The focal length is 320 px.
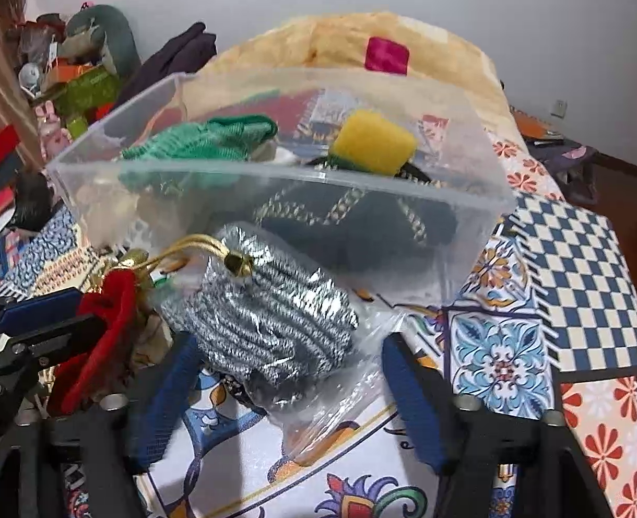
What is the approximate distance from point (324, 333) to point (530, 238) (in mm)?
178

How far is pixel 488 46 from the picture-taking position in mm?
1043

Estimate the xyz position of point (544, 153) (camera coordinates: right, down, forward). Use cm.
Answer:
(88.8, -40.0, 98.1)

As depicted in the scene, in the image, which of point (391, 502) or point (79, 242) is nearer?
point (391, 502)

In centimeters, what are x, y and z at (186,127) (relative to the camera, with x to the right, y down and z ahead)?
(-8.3, -8.5, 18.3)

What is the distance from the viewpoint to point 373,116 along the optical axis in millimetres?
151

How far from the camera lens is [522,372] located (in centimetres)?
13.7

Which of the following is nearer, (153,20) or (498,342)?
(498,342)

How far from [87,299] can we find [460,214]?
0.574ft

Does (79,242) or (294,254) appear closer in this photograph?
(294,254)

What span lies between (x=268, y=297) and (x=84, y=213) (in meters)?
0.155

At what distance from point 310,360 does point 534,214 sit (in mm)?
214

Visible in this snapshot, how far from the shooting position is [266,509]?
0.326 ft

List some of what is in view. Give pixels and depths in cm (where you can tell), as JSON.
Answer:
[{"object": "clear plastic box", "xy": [278, 184]}, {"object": "clear bag", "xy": [278, 319]}, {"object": "yellow sponge", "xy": [374, 142], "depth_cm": 14.9}, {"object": "red velvet pouch", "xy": [104, 330]}, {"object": "patterned cover", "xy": [558, 278], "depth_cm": 17.5}, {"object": "green knitted cloth", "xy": [203, 142], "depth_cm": 16.9}]

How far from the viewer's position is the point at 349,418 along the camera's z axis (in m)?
0.127

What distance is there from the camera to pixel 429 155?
25.3cm

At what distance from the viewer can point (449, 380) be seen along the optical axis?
136 mm

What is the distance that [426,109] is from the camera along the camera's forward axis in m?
0.227
